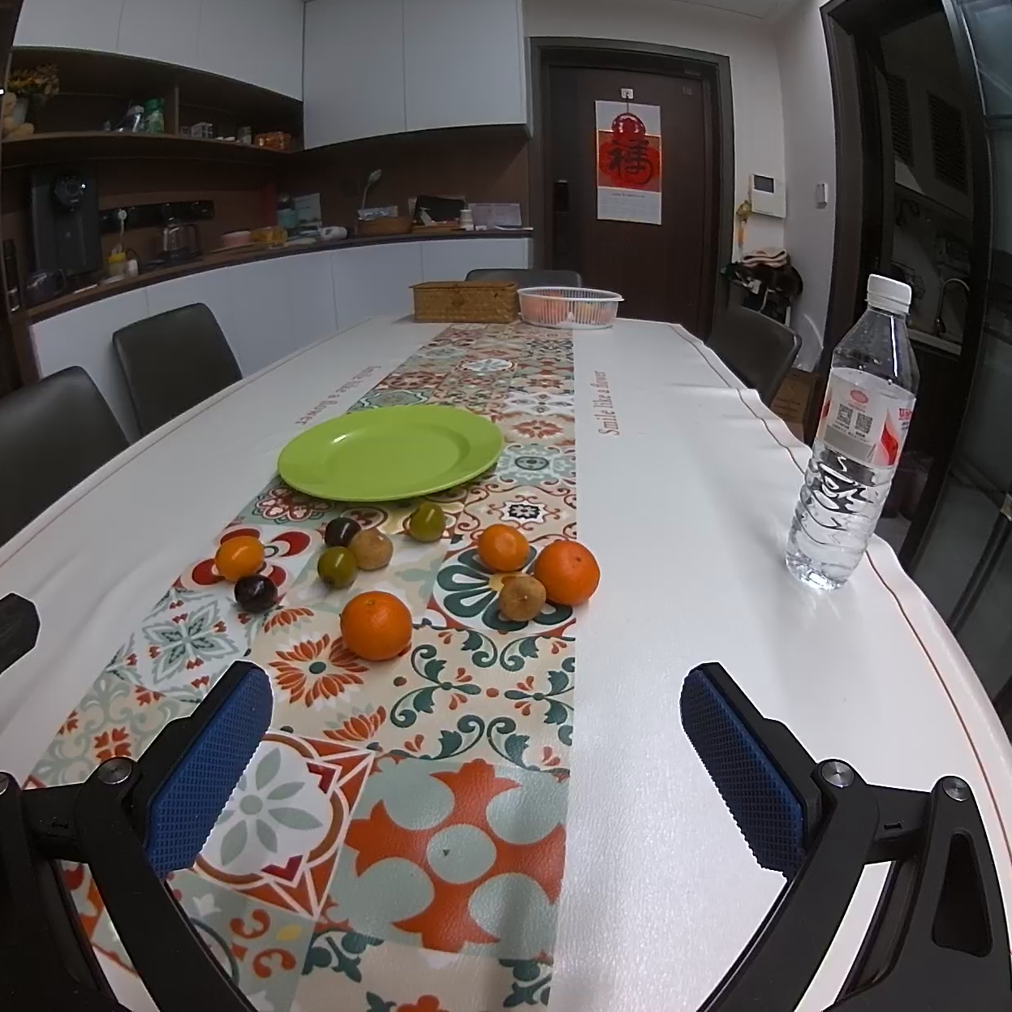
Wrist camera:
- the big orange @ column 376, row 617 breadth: 0.039 m
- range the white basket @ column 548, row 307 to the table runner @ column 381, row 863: 1.128 m
